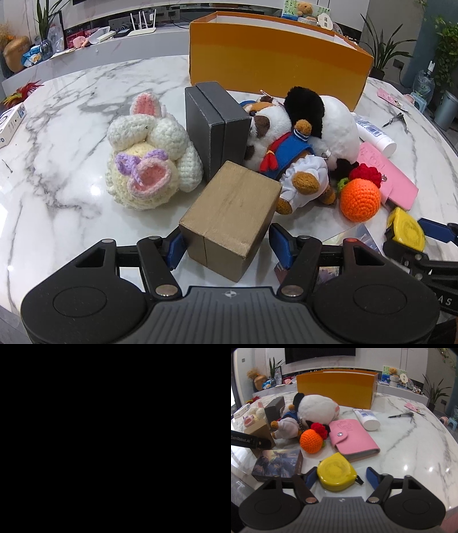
The distance separating point x=423, y=417 and the yellow tape measure located at x=336, y=473 is roughly 418 mm.
Taking depth into account, point x=332, y=439 and point x=319, y=452 are 32 mm apart.
As the crow flies, point x=259, y=421 to point x=329, y=491 is 200 mm.
Relative to the camera, point x=285, y=400 sits at a depth of 436 mm.
In this image, the depth of the yellow tape measure located at x=336, y=473 is roughly 125 mm.
Of point x=349, y=467 and point x=423, y=417, the one nearer the lens is point x=349, y=467.
Of point x=329, y=491 and point x=332, y=439, the camera is closer to point x=329, y=491.
The depth of point x=259, y=421 is 174 mm.
